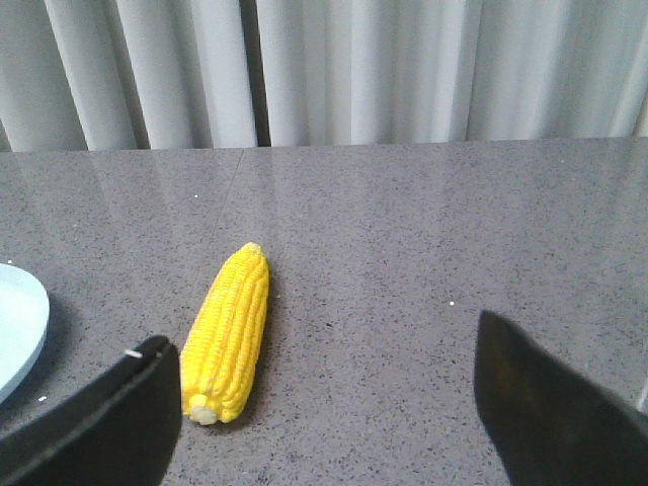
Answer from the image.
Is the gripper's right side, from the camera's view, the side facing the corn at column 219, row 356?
No.

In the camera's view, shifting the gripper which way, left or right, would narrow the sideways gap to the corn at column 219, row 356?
Left.

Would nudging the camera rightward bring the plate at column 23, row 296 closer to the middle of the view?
No.

